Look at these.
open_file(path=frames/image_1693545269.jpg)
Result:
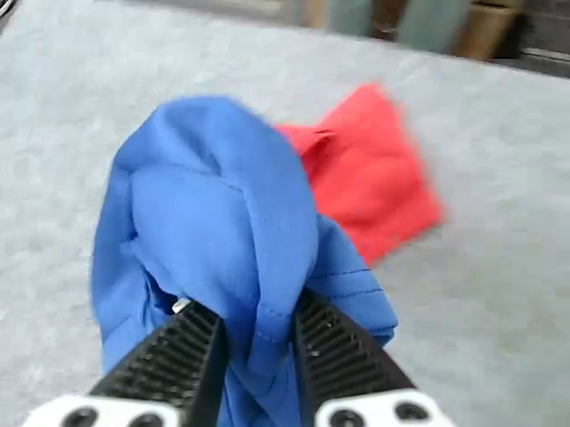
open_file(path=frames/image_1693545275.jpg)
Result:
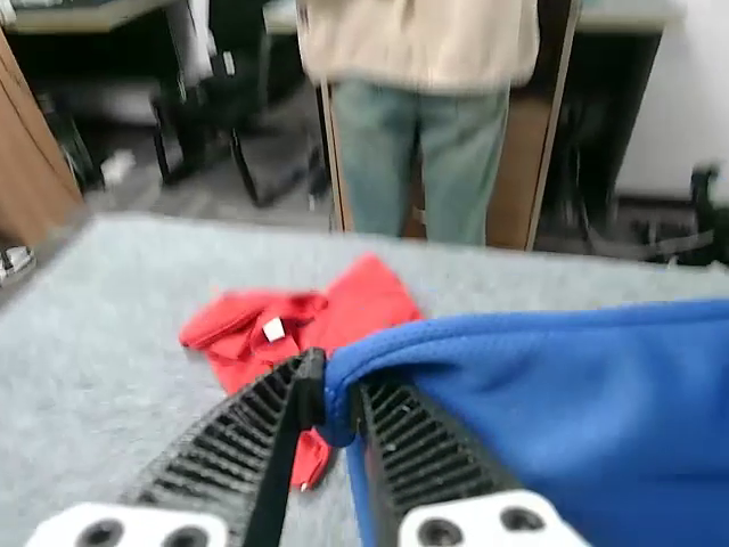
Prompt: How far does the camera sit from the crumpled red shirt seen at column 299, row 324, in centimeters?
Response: ~48.3cm

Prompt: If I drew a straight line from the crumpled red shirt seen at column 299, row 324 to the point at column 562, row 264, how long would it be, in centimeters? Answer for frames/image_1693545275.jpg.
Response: ~27.7cm

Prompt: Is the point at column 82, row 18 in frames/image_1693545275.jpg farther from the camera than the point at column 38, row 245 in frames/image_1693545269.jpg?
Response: Yes

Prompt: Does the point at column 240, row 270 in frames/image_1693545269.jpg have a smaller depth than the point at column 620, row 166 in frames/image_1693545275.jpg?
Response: Yes

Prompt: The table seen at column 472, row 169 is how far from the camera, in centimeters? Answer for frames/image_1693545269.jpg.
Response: ~31.4cm

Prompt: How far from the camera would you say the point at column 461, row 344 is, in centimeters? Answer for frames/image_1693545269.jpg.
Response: ~28.0cm

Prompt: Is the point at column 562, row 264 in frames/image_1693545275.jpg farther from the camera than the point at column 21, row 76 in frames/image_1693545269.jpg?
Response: Yes

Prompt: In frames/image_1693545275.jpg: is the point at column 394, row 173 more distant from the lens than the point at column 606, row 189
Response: No

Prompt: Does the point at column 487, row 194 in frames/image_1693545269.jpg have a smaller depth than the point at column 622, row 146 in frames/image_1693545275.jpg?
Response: Yes

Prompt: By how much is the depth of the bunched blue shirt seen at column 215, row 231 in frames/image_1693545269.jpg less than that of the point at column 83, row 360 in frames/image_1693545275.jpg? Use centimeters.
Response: 37.1cm

